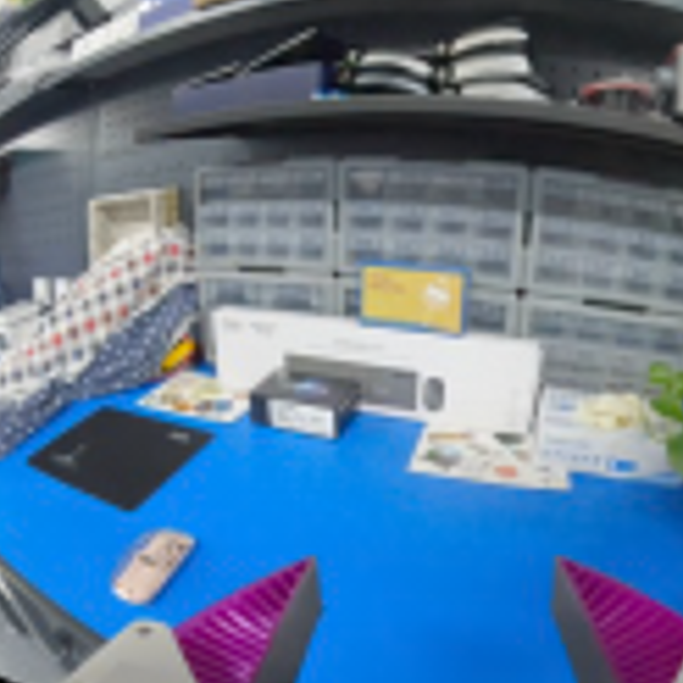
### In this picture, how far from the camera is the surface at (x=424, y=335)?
68.9 cm

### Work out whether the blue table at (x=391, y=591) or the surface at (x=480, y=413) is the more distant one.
The surface at (x=480, y=413)

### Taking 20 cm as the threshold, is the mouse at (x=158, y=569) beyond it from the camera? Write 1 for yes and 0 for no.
1

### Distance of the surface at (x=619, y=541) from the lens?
44.1 cm

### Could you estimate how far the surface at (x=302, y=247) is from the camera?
80.0 cm

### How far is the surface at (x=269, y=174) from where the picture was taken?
78.1 cm

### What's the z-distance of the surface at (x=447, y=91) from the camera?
62.8 cm

